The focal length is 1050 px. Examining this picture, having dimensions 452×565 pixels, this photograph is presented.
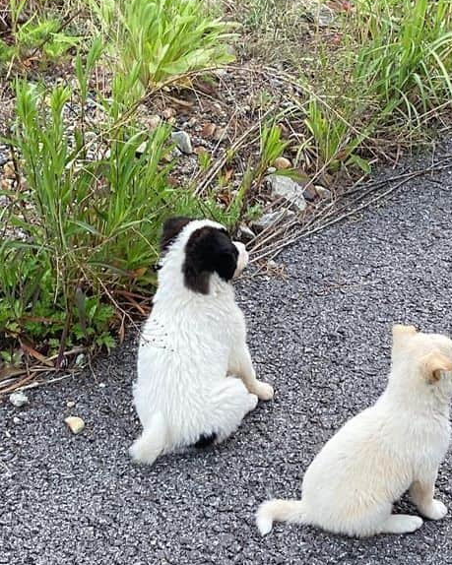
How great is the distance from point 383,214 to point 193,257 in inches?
47.4

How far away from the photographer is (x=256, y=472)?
9.19 ft

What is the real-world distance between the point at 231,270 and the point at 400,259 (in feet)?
3.20

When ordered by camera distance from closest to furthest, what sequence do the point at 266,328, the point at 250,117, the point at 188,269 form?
the point at 188,269 < the point at 266,328 < the point at 250,117

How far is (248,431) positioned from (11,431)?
65cm

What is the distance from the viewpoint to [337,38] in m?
4.07

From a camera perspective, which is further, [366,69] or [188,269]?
[366,69]

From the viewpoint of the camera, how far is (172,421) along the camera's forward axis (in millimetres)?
2748

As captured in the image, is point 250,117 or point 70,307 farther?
point 250,117

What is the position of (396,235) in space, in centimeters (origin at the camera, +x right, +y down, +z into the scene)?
(59, -16, 360)

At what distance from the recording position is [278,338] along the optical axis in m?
3.22

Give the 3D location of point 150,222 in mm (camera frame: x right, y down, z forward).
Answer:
(-229, -182, 3186)

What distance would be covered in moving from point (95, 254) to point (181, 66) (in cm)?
85

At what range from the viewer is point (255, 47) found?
3995 mm

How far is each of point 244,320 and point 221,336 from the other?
0.37 m

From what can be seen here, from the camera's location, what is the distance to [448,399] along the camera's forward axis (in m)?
2.49

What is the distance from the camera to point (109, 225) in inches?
122

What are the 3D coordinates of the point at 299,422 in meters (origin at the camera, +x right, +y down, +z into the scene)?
(0.21, 0.39, 2.95)

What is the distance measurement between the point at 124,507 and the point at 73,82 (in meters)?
1.68

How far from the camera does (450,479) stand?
2.80 metres

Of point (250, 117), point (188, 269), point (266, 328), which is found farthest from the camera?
point (250, 117)

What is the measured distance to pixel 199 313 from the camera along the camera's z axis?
2721mm

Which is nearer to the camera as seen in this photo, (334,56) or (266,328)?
(266,328)
